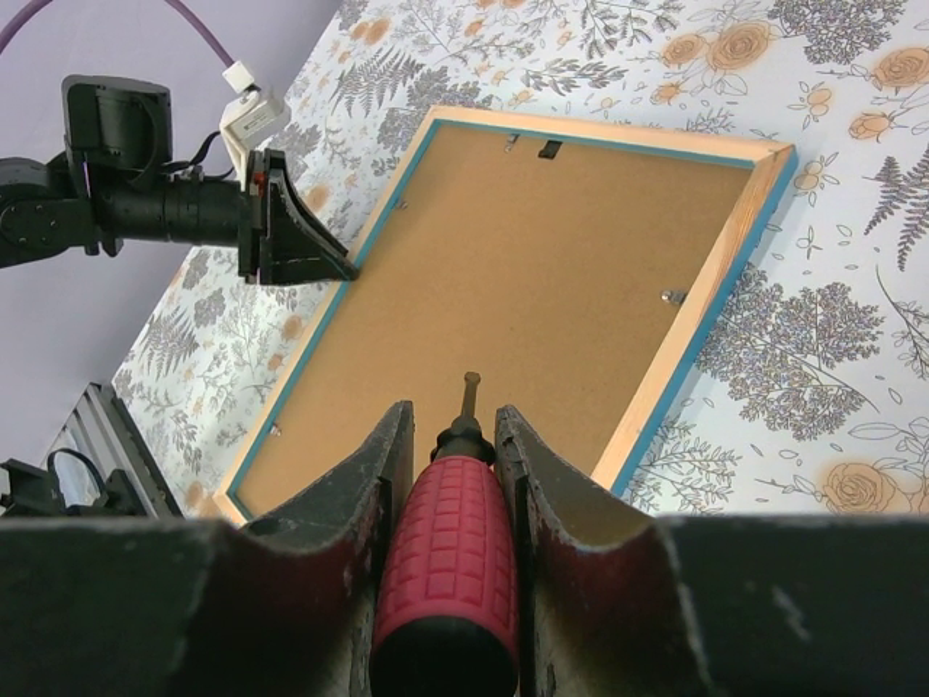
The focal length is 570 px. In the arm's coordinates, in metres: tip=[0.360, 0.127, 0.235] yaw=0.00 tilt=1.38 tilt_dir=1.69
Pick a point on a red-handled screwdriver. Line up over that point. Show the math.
Red-handled screwdriver: at (443, 642)
Where the gripper would land: (453, 417)
Error right in the image ≈ 0.027 m
Error up in the image ≈ -0.052 m
Image right, in the arm's axes = (cos(yaw), sin(yaw)) = (cos(0.00), sin(0.00)) = (1.000, 0.000)
Image up, in the arm's axes = (-sin(yaw), cos(yaw)) = (0.000, 1.000)
Move = error right · image right + error up · image up = 0.027 · (1.000, 0.000) + (-0.052) · (0.000, 1.000) = (0.027, -0.052) m
New position = tip + move = (0.360, 0.127) + (0.027, -0.052) = (0.387, 0.075) m
Length of the move = √(0.027² + (-0.052)²) = 0.059 m
Lined up before the move (within 0.02 m)? 0.059 ≥ 0.02, so no
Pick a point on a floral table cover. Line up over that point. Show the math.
Floral table cover: at (801, 410)
Where the gripper would land: (453, 417)
Error right in the image ≈ 0.079 m
Error up in the image ≈ 0.052 m
Image right, in the arm's axes = (cos(yaw), sin(yaw)) = (cos(0.00), sin(0.00)) = (1.000, 0.000)
Image up, in the arm's axes = (-sin(yaw), cos(yaw)) = (0.000, 1.000)
Move = error right · image right + error up · image up = 0.079 · (1.000, 0.000) + 0.052 · (0.000, 1.000) = (0.079, 0.052) m
New position = tip + move = (0.360, 0.127) + (0.079, 0.052) = (0.439, 0.179) m
Length of the move = √(0.079² + 0.052²) = 0.095 m
Lined up before the move (within 0.02 m)? 0.095 ≥ 0.02, so no
